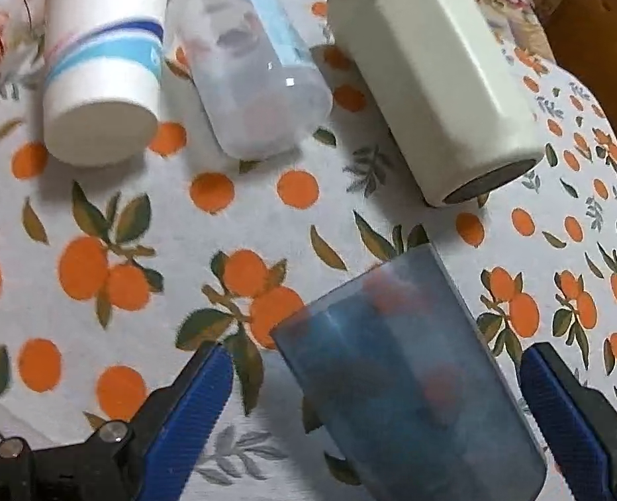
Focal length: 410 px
What distance separates the spot at pixel (87, 399) from the spot at pixel (467, 498) (centimetres)? 13.9 centimeters
what is distance of the spot at pixel (486, 107) to the camera
[centimetres] 16.1 centimeters
From where the camera sits, does the spot at pixel (87, 399) lie nearer than the spot at pixel (191, 92)? (yes/no) yes
Find the depth of the spot at pixel (262, 380). [centimetres] 15.7 centimeters
What's the distance from my viewpoint to the spot at pixel (467, 498) (centimetres)? 10.3 centimeters
What depth would a depth sensor at the camera report for the spot at pixel (338, 481) (centimetres)? 14.8 centimeters
Calculate the distance from the spot at pixel (153, 253) to the spot at pixel (262, 380). [centimetres] 6.9 centimeters
For this image, is the spot at pixel (153, 253) less than 22 centimeters away from the camera? (yes/no) yes
